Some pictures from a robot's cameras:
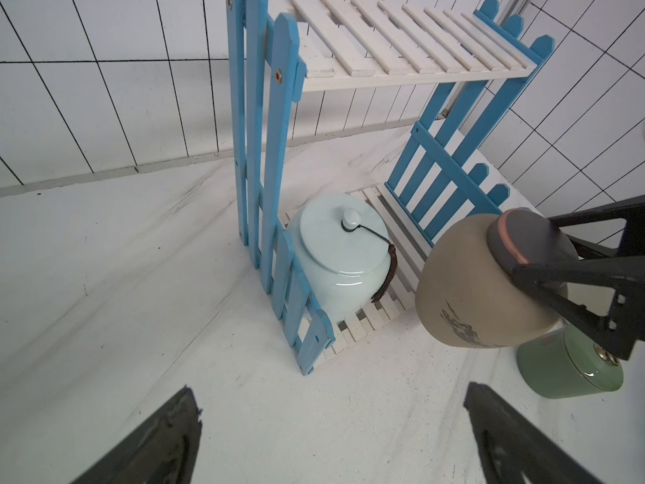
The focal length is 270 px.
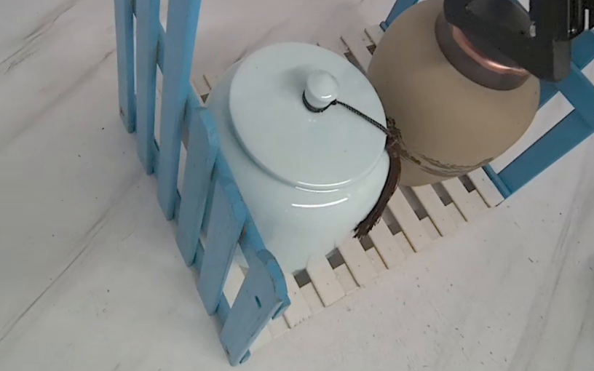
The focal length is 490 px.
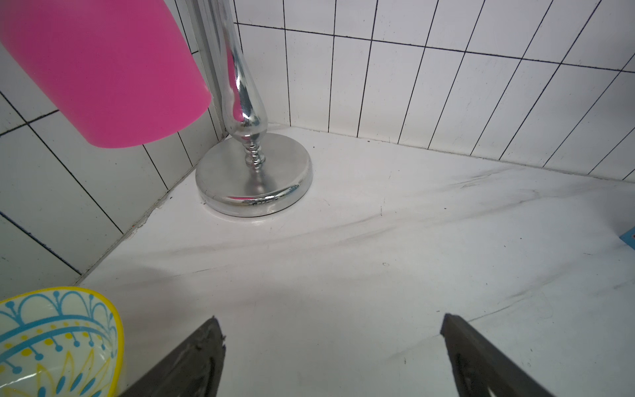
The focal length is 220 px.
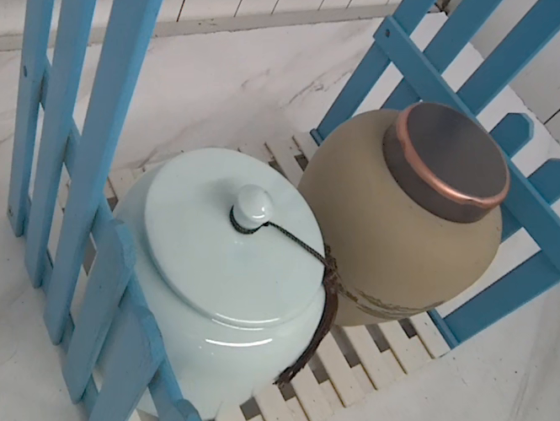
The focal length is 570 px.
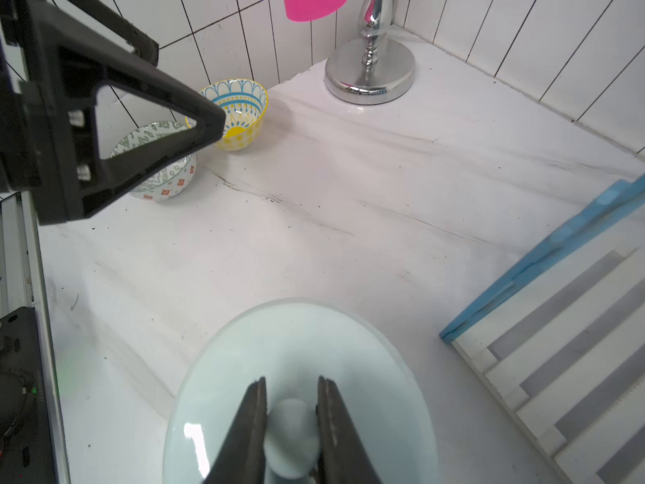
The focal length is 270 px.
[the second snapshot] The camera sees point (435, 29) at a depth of 0.33 m.
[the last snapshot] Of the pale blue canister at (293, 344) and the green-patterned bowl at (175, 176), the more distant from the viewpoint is the green-patterned bowl.
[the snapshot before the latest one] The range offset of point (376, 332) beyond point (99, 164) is 0.25 m.
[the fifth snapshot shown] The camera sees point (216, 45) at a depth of 0.42 m.
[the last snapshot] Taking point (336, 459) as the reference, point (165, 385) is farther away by 0.19 m.
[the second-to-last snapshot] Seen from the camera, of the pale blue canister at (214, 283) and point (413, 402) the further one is point (413, 402).
